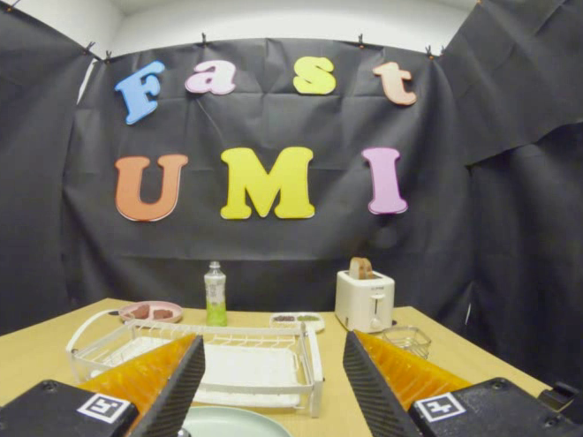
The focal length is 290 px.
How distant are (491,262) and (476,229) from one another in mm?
180

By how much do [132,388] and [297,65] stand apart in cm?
130.4

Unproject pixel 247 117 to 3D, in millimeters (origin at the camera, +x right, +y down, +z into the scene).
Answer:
(-165, -450, 1034)

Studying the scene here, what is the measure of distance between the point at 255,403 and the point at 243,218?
2.454ft

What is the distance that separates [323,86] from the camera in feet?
3.511

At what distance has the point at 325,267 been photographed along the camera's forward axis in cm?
100.1

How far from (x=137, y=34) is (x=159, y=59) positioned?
1.228ft

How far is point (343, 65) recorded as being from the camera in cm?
108.8

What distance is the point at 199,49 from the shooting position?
40.90 inches

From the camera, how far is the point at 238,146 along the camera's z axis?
3.351ft

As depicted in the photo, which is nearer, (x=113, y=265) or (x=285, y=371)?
(x=285, y=371)

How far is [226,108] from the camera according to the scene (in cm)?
102.7

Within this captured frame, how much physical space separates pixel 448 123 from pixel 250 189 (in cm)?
91.8

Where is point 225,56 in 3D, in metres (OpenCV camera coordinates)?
(-0.281, -0.832, 1.049)

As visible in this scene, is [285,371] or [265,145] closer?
[285,371]

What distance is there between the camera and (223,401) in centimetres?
33.0

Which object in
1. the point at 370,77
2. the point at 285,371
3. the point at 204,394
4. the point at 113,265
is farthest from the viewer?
the point at 370,77

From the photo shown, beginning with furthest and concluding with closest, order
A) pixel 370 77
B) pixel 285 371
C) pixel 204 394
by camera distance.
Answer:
pixel 370 77 > pixel 285 371 > pixel 204 394

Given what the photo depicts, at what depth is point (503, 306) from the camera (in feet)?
2.556

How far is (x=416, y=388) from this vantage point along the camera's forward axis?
76 mm

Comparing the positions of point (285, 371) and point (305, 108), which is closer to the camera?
point (285, 371)

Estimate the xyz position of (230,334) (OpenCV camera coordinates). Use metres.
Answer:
(-0.135, 0.301, 0.587)

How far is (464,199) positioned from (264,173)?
32.32 inches
